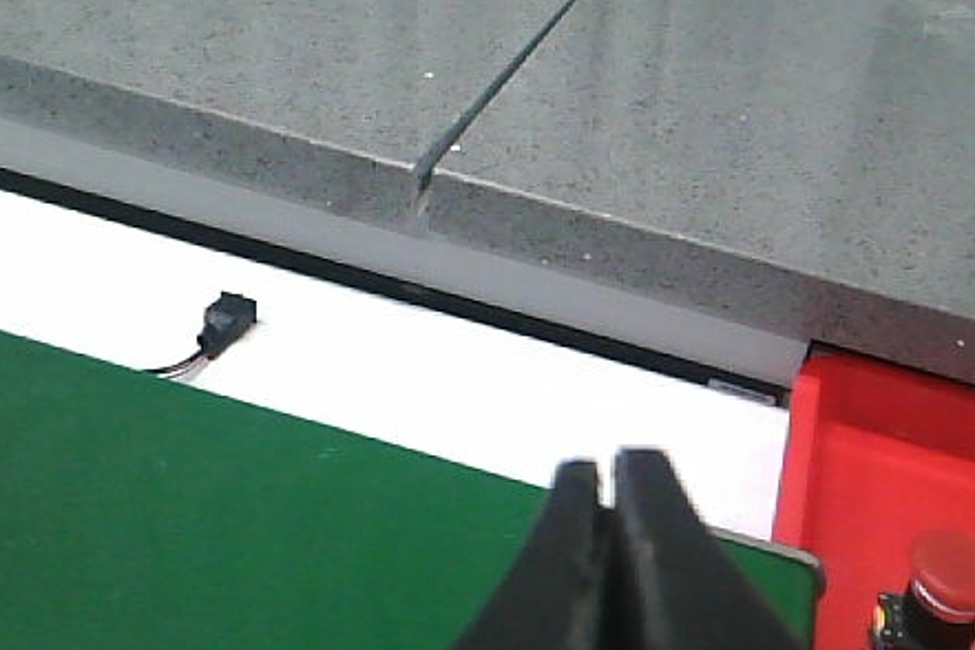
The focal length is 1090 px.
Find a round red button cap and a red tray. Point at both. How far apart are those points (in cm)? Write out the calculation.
Round red button cap: pixel (960, 575), depth ~ 41.7 cm
Red tray: pixel (898, 454), depth ~ 58.5 cm
Difference across the image ~ 2.6 cm
Depth difference = 58.5 - 41.7 = 16.8 cm
Distance = sqrt(difference across the image**2 + depth difference**2) = sqrt(2.6**2 + 16.8**2) = 17.0 cm
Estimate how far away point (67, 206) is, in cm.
65.6
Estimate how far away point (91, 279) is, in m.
0.601
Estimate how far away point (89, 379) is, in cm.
43.9
